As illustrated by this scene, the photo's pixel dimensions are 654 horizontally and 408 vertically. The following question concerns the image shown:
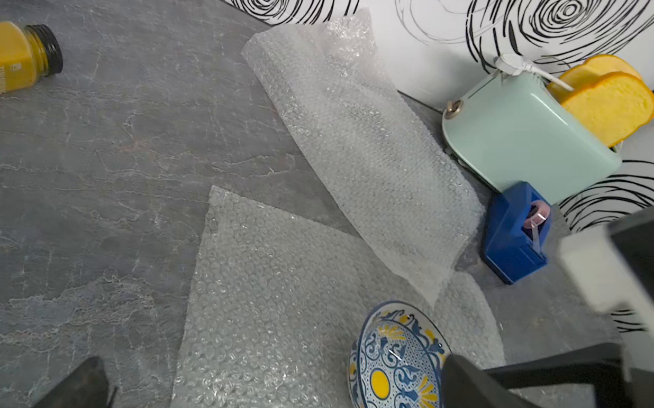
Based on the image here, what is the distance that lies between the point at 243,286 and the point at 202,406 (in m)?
0.087

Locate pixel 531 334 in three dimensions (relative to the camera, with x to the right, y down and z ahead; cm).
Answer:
(26.7, 15.9, 54.5)

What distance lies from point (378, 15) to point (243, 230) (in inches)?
17.02

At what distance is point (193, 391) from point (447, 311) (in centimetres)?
30.9

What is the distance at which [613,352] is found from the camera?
0.803ft

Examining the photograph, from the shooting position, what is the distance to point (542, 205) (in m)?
0.585

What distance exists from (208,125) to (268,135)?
73 mm

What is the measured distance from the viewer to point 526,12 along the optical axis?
23.52 inches

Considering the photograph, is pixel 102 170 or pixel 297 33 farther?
pixel 297 33

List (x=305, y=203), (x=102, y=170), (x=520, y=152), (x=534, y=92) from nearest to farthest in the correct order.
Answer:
(x=102, y=170) < (x=305, y=203) < (x=534, y=92) < (x=520, y=152)

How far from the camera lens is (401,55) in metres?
0.640

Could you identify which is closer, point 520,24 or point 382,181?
point 382,181

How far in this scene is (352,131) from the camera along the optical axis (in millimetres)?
500

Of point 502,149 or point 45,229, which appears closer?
point 45,229

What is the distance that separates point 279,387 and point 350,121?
1.090 ft

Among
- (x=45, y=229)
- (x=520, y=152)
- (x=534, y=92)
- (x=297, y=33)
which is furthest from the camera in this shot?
(x=520, y=152)

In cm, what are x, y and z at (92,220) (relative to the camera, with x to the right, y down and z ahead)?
(-18.4, 1.3, 25.6)

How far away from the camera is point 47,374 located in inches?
8.31

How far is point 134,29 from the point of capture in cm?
34.4

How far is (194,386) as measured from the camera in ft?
0.856

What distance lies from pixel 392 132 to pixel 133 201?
1.271ft

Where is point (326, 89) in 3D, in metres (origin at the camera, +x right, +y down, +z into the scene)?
(-0.004, -0.154, 0.498)

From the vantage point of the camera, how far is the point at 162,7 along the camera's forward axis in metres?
0.377
